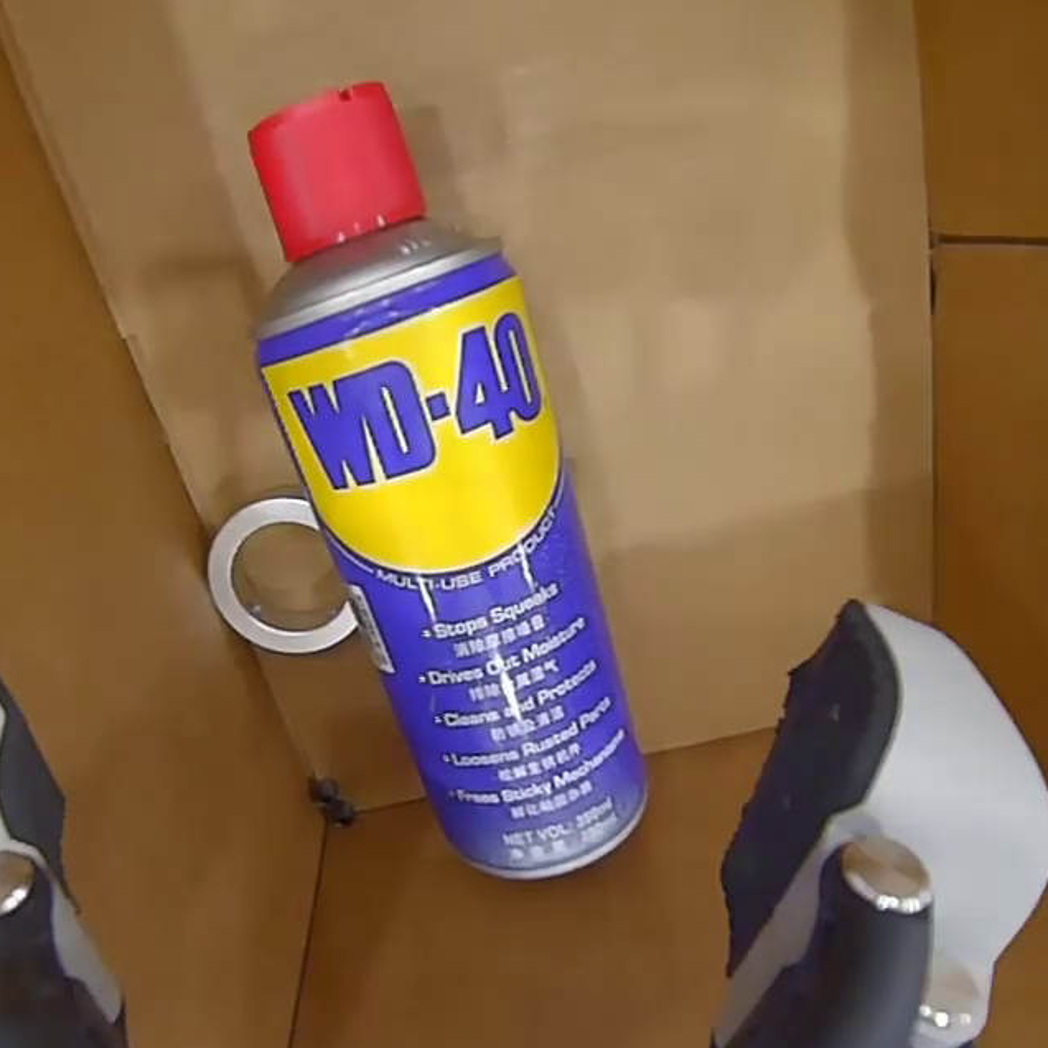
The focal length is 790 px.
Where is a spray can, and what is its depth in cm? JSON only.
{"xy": [401, 376], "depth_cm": 15.9}
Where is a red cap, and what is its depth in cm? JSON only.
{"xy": [335, 165], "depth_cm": 15.6}
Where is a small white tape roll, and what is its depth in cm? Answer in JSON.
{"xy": [247, 521], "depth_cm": 22.6}
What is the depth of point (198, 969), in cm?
18.1
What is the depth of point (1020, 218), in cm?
17.0
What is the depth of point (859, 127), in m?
0.194
